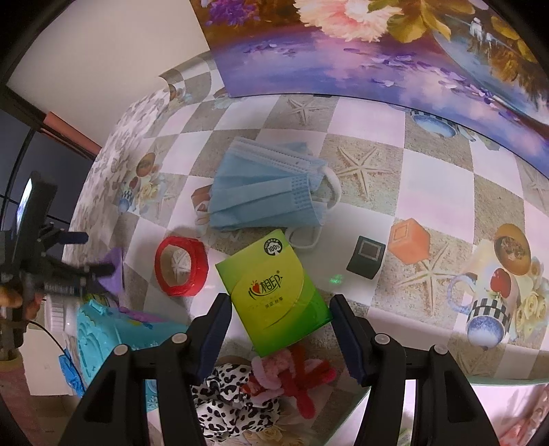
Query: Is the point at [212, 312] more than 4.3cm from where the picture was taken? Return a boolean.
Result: True
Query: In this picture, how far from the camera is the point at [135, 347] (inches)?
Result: Around 3.9in
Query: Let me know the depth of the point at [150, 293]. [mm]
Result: Around 189mm
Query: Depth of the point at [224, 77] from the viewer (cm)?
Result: Around 19.0cm
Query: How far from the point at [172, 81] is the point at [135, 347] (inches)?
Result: Around 15.9in
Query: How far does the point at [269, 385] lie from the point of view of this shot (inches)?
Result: Around 4.1in
